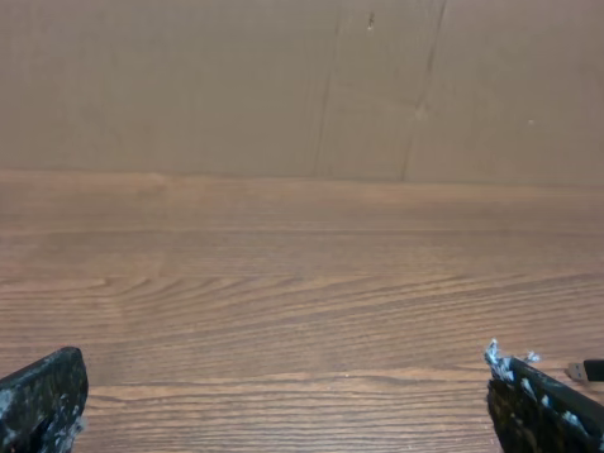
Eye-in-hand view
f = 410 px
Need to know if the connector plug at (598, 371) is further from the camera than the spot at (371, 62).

No

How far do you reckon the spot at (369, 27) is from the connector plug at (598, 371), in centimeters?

About 46.9 centimeters

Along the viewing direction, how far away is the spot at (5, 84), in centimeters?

About 51.1 centimeters

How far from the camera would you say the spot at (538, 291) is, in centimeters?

About 43.7 centimeters

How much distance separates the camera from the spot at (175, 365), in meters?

About 0.302 meters

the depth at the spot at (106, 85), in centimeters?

About 53.2 centimeters

